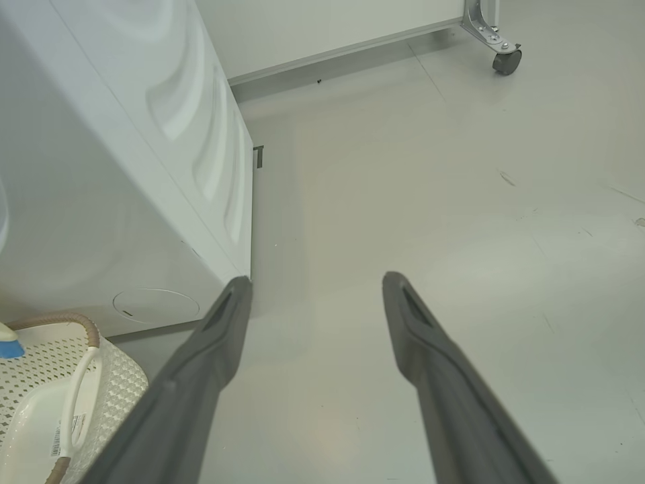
* **farther from lens, the grey floor at x=494, y=202 or the basket at x=117, y=376:** grey floor
* **the spot at x=633, y=240 camera distance (inches):** 18.2
* **viewer distance to the washing machine at x=90, y=169 (inches):** 10.5
